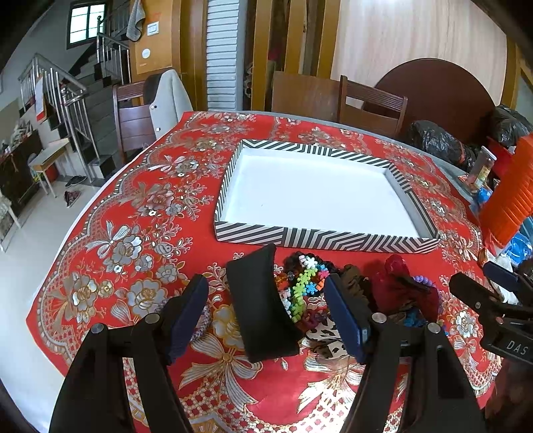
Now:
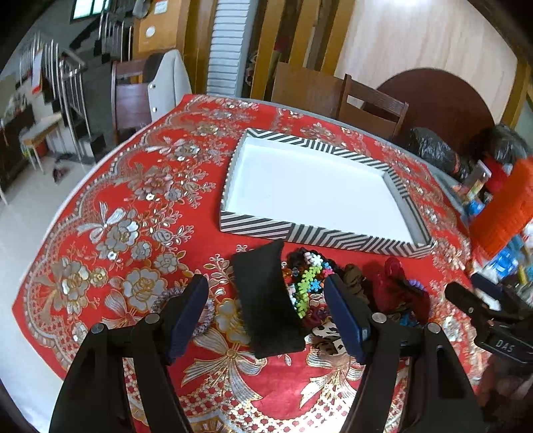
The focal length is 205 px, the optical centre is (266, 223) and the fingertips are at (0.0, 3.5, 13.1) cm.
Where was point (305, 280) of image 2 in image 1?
[300, 283]
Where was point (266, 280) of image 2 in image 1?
[260, 286]
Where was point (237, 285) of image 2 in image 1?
[233, 291]
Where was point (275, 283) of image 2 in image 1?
[268, 288]
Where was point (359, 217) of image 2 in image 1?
[359, 216]
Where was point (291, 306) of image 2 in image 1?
[284, 310]
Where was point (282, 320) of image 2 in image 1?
[276, 324]
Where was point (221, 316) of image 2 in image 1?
[217, 321]
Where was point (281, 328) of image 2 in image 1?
[275, 332]
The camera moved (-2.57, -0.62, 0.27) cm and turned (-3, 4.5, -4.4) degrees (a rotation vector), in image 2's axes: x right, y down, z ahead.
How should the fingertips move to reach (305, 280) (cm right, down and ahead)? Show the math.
Same point in image 1: (300, 283)
Lens distortion: small
Corrected for the turn = (300, 283) rotated by (3, -4.5, 4.4) degrees = (279, 273)
Parallax in x = 279 - 305 = -26 px
Pixels from centre = 279 - 266 = 13 px
Depth = (focal length × move right - pixels from centre × move ahead) / parallax = (205 × (-2.57) - 13 × 0.27) / (-26) = (-526.85 - 3.51) / (-26) = -530.36 / (-26) = 20.4 cm
Right of the camera ≈ 4.0 cm
Down from the camera ≈ 5.8 cm
From the fingertips = (right, down, depth) - fingertips = (4.0, 5.8, 20.4) - (0.0, 3.5, 13.1) = (4.0, 2.3, 7.3) cm
Between the fingers? no
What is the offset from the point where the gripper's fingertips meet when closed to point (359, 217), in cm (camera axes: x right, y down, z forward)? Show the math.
Same point in image 1: (359, 216)
Lens distortion: small
Corrected for the turn = (359, 216) rotated by (3, -4.5, 4.4) degrees = (341, 212)
Parallax in x = 341 - 359 = -18 px
Pixels from centre = 341 - 266 = 75 px
Depth = (focal length × move right - pixels from centre × move ahead) / parallax = (205 × (-2.57) - 75 × 0.27) / (-18) = (-526.85 - 20.25) / (-18) = -547.1 / (-18) = 30.4 cm
Right of the camera ≈ 14.8 cm
Down from the camera ≈ -1.0 cm
From the fingertips = (right, down, depth) - fingertips = (14.8, -1.0, 30.4) - (0.0, 3.5, 13.1) = (14.8, -4.5, 17.3) cm
Between the fingers? no
